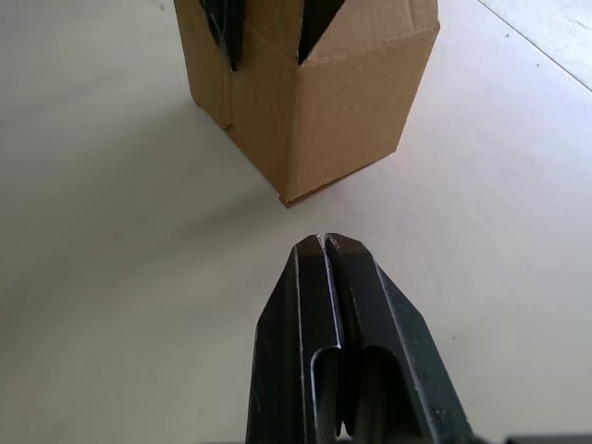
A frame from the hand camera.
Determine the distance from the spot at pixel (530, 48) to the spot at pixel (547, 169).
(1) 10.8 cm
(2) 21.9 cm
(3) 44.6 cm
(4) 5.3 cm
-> (1) 10.8 cm
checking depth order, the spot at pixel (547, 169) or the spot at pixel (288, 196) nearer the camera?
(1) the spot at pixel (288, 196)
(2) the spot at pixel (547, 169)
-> (1) the spot at pixel (288, 196)
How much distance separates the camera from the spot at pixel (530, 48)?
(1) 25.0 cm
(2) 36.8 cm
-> (1) 25.0 cm
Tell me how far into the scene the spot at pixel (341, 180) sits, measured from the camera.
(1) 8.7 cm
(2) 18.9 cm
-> (2) 18.9 cm
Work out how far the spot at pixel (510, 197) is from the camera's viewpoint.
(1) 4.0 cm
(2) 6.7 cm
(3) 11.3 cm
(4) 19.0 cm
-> (4) 19.0 cm
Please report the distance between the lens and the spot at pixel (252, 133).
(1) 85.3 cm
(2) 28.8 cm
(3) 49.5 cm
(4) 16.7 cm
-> (4) 16.7 cm
